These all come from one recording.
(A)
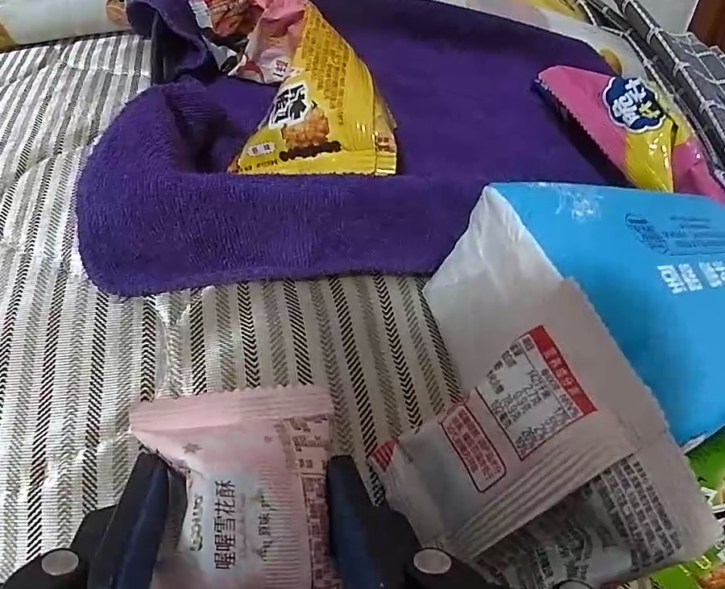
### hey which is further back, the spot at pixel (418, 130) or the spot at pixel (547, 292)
spot at pixel (418, 130)

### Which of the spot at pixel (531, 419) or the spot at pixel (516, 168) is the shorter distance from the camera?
spot at pixel (531, 419)

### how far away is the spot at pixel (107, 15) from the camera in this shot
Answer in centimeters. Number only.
24.6

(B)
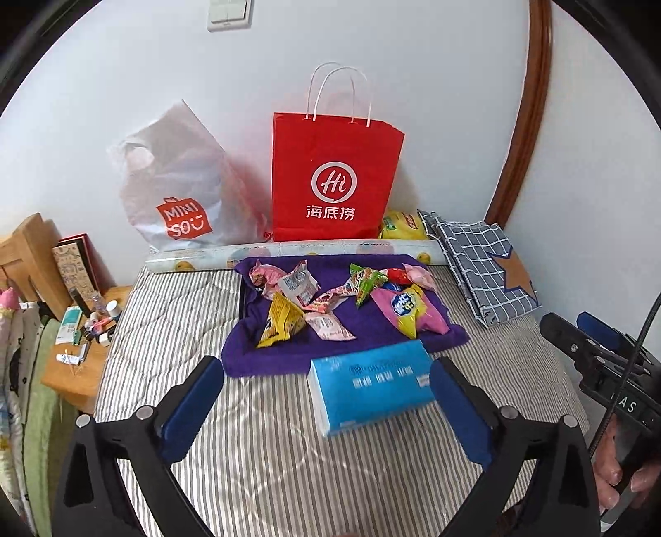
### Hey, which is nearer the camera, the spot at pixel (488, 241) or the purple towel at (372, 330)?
purple towel at (372, 330)

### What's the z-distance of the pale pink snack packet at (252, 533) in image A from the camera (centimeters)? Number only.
9.5

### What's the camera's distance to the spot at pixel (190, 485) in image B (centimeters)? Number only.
19.8

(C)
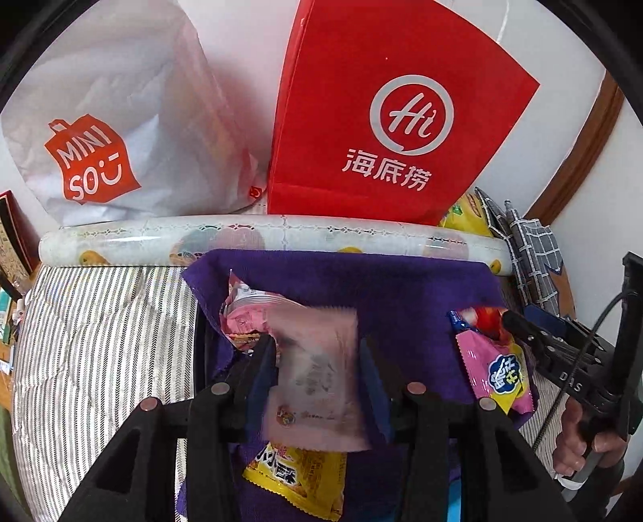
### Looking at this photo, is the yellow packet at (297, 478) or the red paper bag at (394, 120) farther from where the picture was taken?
red paper bag

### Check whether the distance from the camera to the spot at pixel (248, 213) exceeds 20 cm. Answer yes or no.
Yes.

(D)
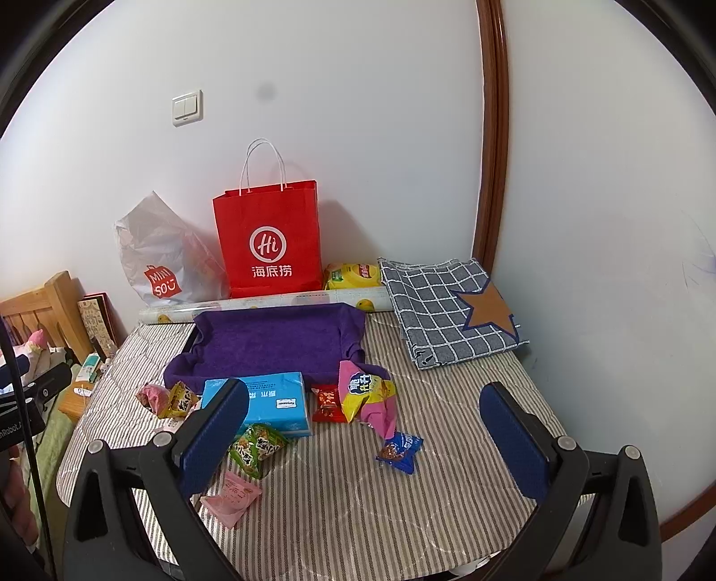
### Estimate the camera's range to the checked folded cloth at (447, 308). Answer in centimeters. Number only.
58.1

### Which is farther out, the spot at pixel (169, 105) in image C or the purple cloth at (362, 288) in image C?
purple cloth at (362, 288) in image C

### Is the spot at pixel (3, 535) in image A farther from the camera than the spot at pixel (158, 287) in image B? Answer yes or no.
No.

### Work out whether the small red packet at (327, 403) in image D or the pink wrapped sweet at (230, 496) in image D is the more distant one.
small red packet

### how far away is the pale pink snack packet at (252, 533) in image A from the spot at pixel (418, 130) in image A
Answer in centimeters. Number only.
20.3

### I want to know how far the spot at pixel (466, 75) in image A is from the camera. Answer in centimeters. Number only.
30.2

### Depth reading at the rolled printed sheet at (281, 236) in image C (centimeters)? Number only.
20.3

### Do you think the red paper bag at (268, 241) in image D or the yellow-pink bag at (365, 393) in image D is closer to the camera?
yellow-pink bag

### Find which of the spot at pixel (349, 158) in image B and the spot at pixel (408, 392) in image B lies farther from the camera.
spot at pixel (349, 158) in image B

